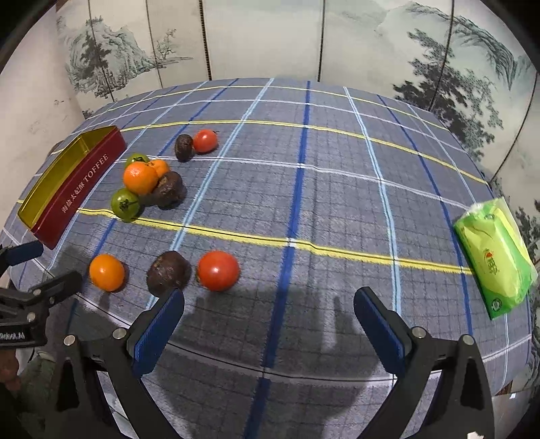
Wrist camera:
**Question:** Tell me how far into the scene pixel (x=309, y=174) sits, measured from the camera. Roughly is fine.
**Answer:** Around 23 centimetres.

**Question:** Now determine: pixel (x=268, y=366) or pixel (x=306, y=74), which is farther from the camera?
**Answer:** Pixel (x=306, y=74).

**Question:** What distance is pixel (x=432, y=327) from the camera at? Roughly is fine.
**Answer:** Around 13 centimetres.

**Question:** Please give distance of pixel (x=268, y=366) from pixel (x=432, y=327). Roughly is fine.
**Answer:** Around 15 centimetres.

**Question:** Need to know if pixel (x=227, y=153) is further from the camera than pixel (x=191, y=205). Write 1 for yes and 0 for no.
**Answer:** 1

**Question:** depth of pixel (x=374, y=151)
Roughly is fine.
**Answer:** Around 27 centimetres.

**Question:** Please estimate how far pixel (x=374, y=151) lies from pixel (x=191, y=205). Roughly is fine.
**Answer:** Around 26 centimetres.

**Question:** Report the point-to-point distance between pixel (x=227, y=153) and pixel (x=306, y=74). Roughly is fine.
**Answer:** Around 74 centimetres.

